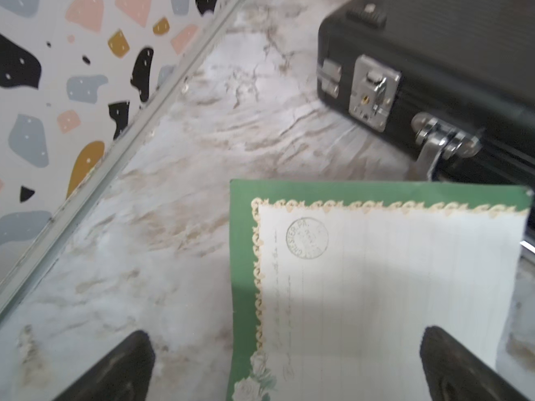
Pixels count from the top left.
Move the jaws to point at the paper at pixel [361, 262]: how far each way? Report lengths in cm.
3.0 cm right; 1.1 cm up
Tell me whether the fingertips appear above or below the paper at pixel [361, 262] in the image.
below
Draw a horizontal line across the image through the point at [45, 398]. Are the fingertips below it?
no
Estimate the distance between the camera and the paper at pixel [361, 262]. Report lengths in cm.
around 11.3 cm
